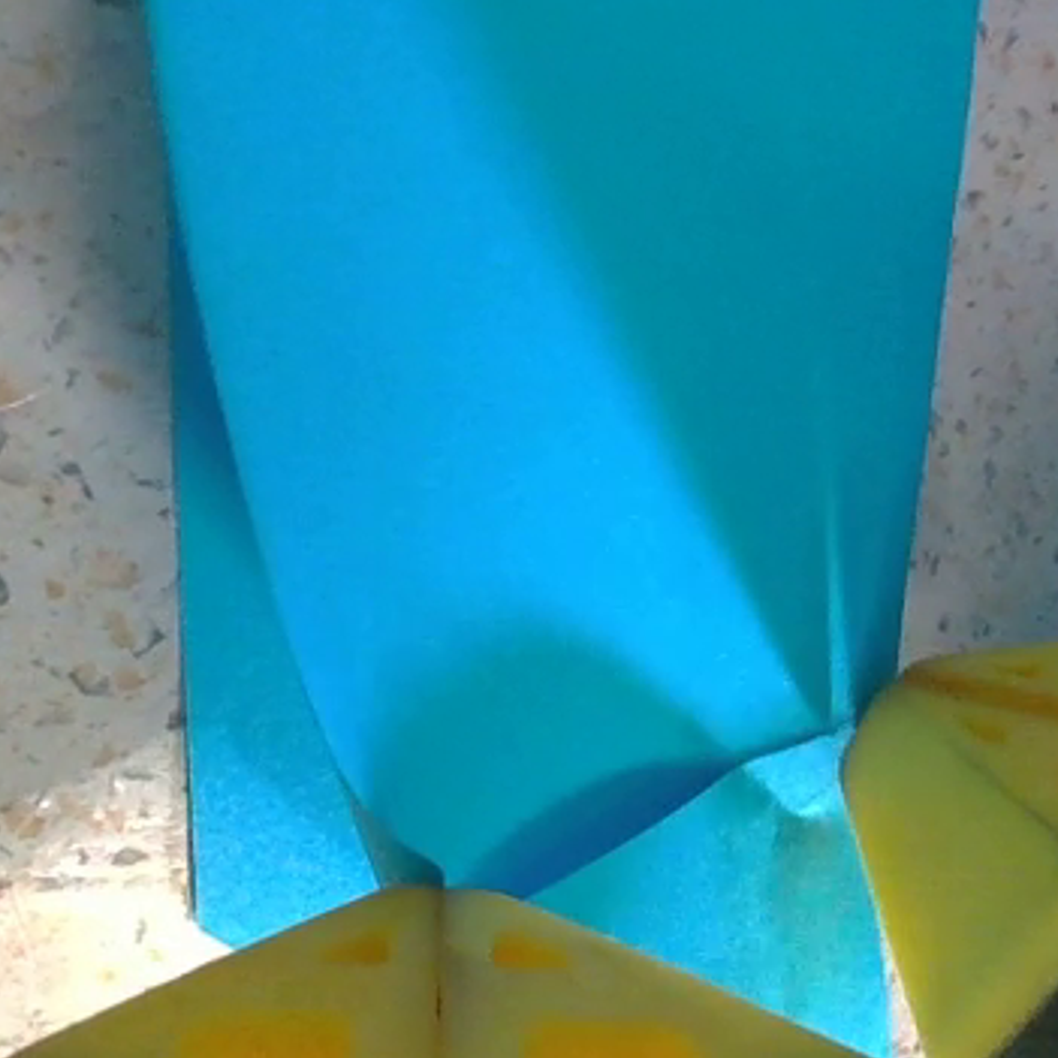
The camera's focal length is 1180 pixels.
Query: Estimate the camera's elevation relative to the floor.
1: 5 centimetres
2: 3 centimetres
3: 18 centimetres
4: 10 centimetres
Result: 4: 10 centimetres
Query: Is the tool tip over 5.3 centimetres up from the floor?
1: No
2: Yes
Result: 1: No
